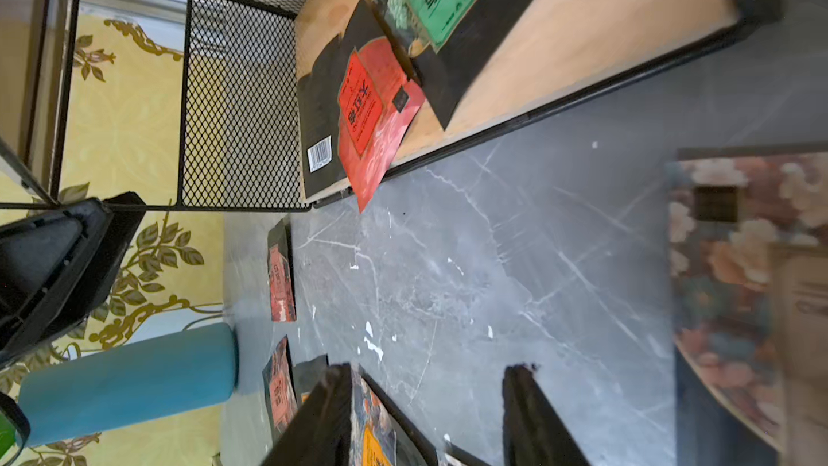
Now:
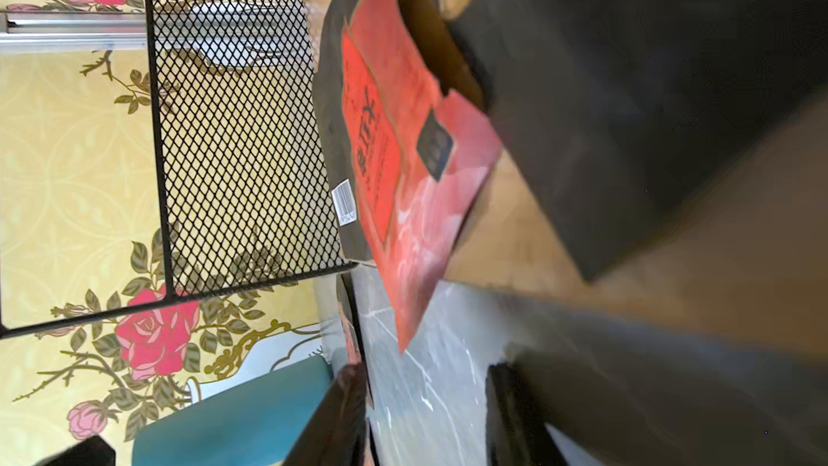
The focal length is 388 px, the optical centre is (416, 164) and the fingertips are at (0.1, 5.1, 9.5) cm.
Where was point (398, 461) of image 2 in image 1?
[316, 338]
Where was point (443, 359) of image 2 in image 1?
[372, 228]
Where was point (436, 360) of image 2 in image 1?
[366, 233]
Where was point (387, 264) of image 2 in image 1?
[359, 166]
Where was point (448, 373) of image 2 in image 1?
[374, 234]
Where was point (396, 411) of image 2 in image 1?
[323, 298]
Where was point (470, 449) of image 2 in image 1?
[382, 268]
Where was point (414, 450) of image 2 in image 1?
[335, 314]
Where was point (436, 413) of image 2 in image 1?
[361, 267]
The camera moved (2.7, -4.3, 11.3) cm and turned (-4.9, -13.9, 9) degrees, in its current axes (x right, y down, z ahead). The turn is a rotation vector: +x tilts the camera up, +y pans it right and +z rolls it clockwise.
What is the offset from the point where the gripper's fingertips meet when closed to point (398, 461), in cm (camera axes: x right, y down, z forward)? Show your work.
Same point in image 1: (316, 338)
Lens distortion: small
Without the rotation = (316, 338) rotated by (4.9, 13.9, -9) degrees = (438, 301)
Disparity in y = 301 − 461 = -160 px
Pixels from centre = 301 − 164 = 137 px
Depth = (focal length × move down − pixels from centre × move ahead) ÷ disparity = (388 × (-4.3) − 137 × 11.3) ÷ (-160) = (-1668.4 − 1548.1) ÷ (-160) = -3216.5 ÷ (-160) = 20.1 cm
Right of the camera ≈ -1.0 cm
Down from the camera ≈ 14.3 cm
From the fingertips = (right, down, depth) − fingertips = (-1.0, 14.3, 20.1) − (0.1, 5.1, 9.5) = (-1.1, 9.2, 10.6) cm
Between the fingers? no
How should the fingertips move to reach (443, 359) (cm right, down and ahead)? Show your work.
Same point in image 1: (372, 228)
Lens distortion: small
Without the rotation = (372, 228) rotated by (4.9, 13.9, -9) degrees = (474, 193)
Disparity in y = 193 − 359 = -166 px
Pixels from centre = 193 − 164 = 29 px
Depth = (focal length × move down − pixels from centre × move ahead) ÷ disparity = (388 × (-4.3) − 29 × 11.3) ÷ (-166) = (-1668.4 − 327.7) ÷ (-166) = -1996.1 ÷ (-166) = 12.0 cm
Right of the camera ≈ 0.8 cm
Down from the camera ≈ 5.6 cm
From the fingertips = (right, down, depth) − fingertips = (0.8, 5.6, 12.0) − (0.1, 5.1, 9.5) = (0.7, 0.5, 2.5) cm
Between the fingers? no
